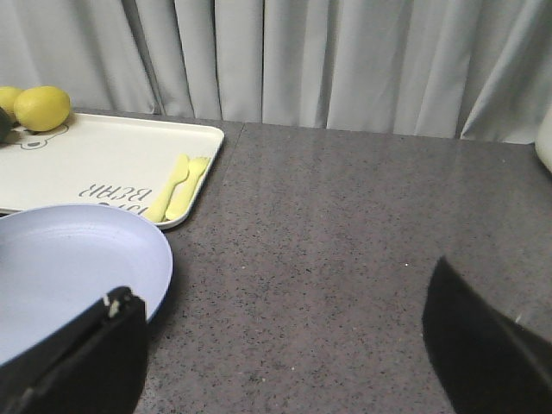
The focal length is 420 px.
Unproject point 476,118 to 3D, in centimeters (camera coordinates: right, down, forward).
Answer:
(33.6, -12.9, 70.7)

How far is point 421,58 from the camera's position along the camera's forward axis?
2.158 ft

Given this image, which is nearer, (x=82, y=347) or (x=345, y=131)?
(x=82, y=347)

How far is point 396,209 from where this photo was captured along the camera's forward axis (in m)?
0.542

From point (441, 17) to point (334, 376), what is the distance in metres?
0.523

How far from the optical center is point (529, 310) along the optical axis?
1.345 feet

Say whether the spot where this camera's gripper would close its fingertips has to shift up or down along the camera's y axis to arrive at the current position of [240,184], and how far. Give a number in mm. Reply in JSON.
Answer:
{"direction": "up", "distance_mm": 49}

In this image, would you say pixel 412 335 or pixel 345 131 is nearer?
pixel 412 335

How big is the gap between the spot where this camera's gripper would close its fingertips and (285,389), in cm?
24.4

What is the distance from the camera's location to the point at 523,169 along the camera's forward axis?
2.119 ft

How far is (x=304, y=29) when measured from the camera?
0.651 metres

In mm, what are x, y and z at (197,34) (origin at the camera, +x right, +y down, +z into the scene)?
(-119, -253, 668)

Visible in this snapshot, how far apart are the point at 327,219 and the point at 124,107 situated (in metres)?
0.452

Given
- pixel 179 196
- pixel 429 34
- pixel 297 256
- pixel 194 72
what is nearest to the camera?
pixel 297 256

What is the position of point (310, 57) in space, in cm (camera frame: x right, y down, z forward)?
(5.8, -21.9, 66.9)

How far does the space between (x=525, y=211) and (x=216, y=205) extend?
39.6 cm

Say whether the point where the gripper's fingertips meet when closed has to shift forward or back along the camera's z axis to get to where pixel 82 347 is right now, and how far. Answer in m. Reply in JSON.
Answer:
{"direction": "back", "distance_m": 0.032}

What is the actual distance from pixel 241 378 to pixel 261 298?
84mm

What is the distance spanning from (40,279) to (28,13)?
48.1cm

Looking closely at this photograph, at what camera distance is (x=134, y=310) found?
10.9 centimetres

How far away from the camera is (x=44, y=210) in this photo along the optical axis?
45.8cm

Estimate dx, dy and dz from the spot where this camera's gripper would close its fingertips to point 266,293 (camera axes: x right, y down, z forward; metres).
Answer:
(-0.010, 0.062, 0.295)

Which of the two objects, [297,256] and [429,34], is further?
[429,34]

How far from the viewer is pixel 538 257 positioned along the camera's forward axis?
0.477 m

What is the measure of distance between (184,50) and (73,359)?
67.0 cm

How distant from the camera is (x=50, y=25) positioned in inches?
26.88

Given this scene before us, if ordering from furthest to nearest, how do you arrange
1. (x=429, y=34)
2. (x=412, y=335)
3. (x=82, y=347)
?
(x=429, y=34) → (x=412, y=335) → (x=82, y=347)
